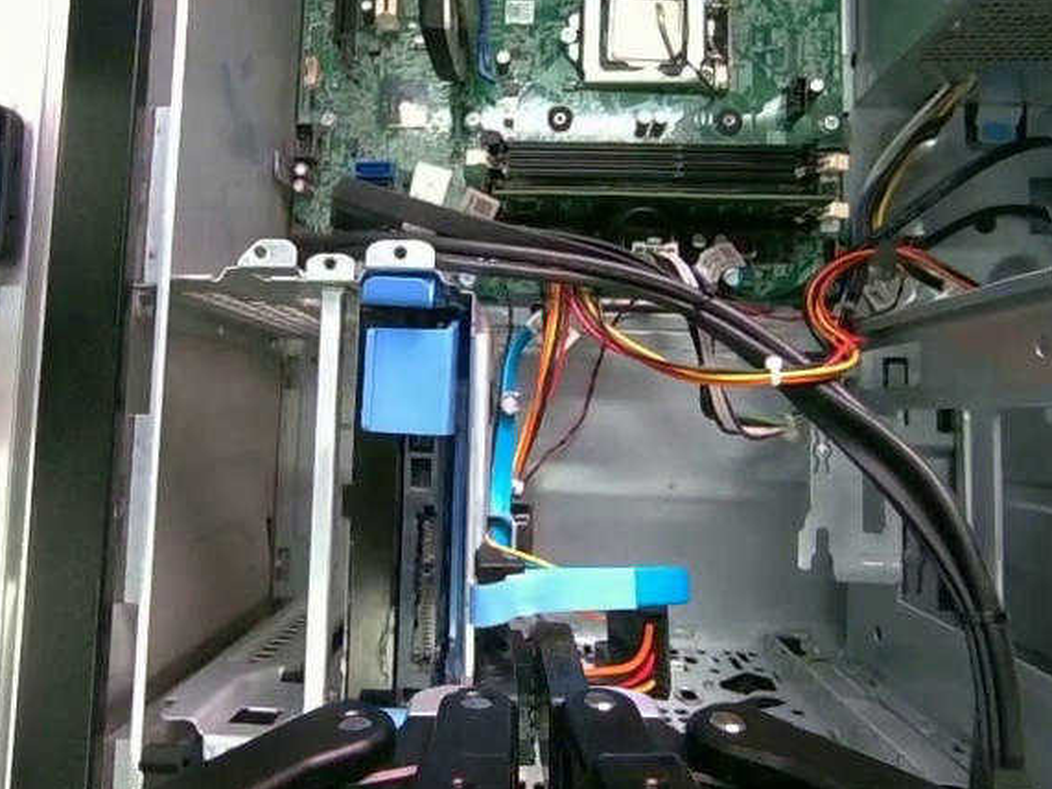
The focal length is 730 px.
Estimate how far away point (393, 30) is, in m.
0.333
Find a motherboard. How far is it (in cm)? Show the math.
Position in the image: (618, 76)
Endpoints: (299, 92), (844, 106)
Size in the image = √((844 − 299)² + (106 − 92)²) = 545 px
Physical size ≈ 24.4 cm
Distance from the camera = focal length × physical size / size in the image = 730 × 24.4 / 545 = 32.7 cm
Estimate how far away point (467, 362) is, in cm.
19.1
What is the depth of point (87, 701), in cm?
16.2
